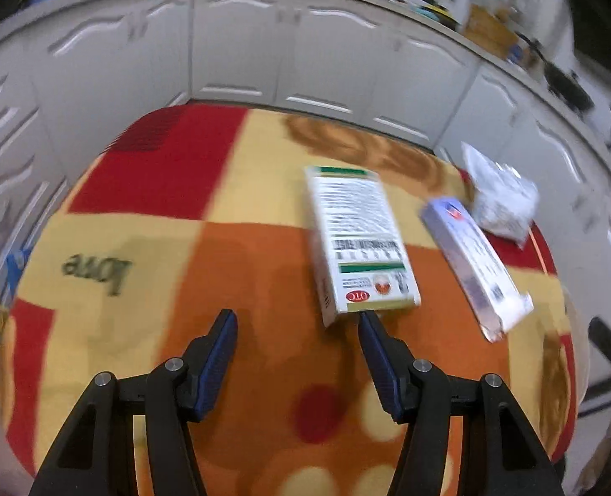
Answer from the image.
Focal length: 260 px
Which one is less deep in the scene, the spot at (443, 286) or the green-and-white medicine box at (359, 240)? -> The green-and-white medicine box at (359, 240).
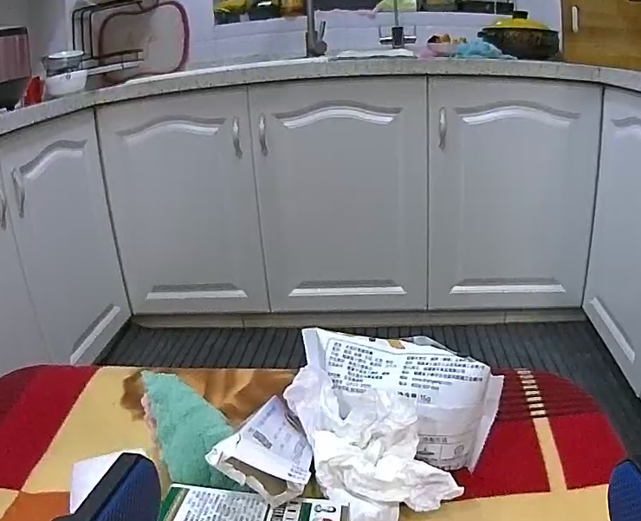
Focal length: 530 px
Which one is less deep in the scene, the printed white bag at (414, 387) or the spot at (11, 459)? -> The printed white bag at (414, 387).
